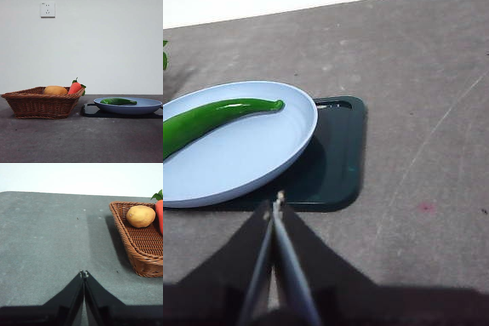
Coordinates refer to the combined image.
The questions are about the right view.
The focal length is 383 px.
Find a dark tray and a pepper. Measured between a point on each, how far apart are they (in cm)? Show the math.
Dark tray: at (340, 163), depth ≈ 32.4 cm
Pepper: at (198, 127), depth ≈ 38.9 cm
Offset in the image plane ≈ 13.7 cm
Depth offset = 38.9 − 32.4 = 6.5 cm
Total distance = √(offset in the image plane² + depth offset²) = √(13.7² + 6.5²) = 15.2 cm
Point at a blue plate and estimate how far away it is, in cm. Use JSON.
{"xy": [249, 163], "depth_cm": 34.4}
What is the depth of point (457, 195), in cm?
27.6
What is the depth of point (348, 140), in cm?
34.6
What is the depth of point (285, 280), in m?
0.103
